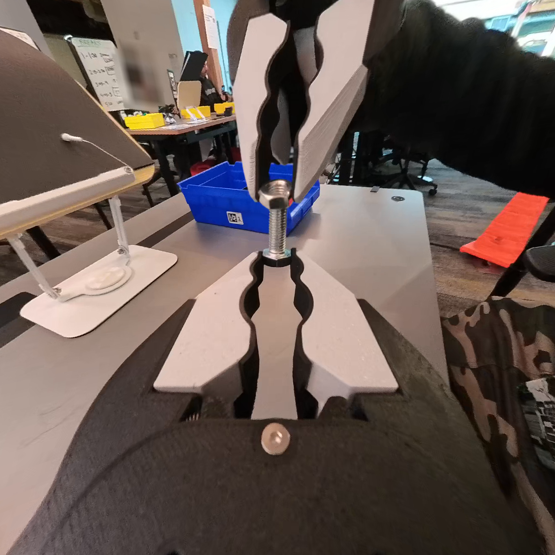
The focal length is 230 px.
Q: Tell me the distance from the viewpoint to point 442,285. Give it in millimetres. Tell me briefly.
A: 1360 millimetres or so.
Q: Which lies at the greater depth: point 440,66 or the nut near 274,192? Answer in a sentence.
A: I think point 440,66.
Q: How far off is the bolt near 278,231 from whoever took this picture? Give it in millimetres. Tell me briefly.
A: 125 millimetres or so.
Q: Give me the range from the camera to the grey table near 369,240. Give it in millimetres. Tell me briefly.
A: About 499 millimetres from the camera.
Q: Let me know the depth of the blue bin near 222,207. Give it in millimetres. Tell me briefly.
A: Close to 546 millimetres.
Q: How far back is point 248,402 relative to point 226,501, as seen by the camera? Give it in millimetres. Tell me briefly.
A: Approximately 214 millimetres.
